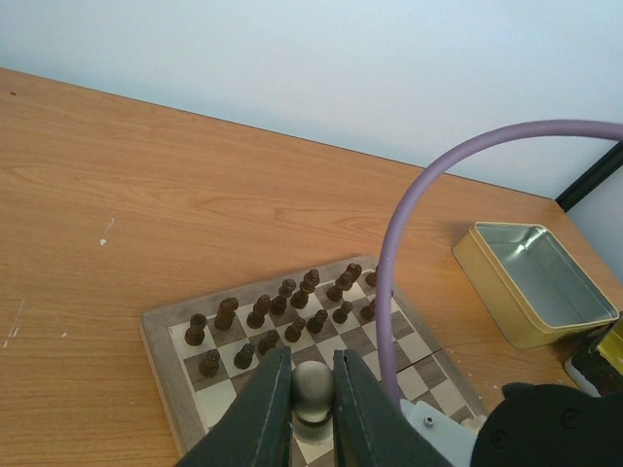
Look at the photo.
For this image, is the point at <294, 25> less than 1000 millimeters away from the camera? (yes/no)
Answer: Yes.
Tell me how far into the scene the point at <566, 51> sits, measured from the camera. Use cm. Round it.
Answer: 63 centimeters.
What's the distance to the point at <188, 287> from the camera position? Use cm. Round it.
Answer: 40 centimeters.
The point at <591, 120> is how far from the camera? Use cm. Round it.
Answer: 75 centimeters.
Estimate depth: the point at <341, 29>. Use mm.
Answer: 562 millimeters.
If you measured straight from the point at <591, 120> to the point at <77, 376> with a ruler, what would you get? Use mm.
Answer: 933 millimeters.
